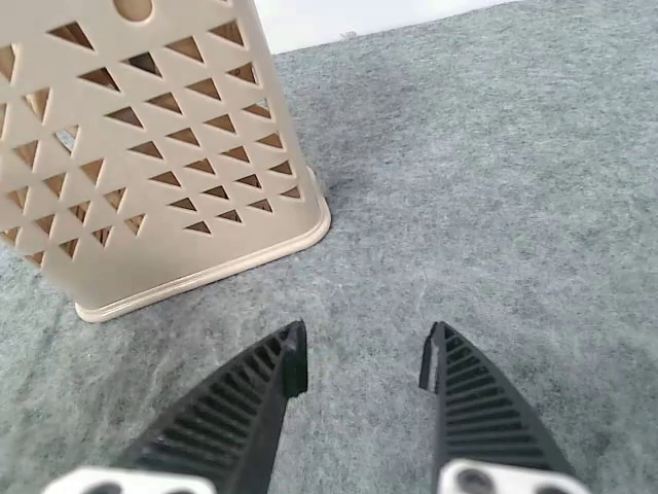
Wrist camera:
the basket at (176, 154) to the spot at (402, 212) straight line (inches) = 4
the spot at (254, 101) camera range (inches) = 8
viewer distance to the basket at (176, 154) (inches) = 8
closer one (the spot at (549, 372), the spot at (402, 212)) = spot at (549, 372)
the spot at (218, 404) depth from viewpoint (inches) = 4
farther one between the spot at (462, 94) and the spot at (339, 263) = spot at (462, 94)
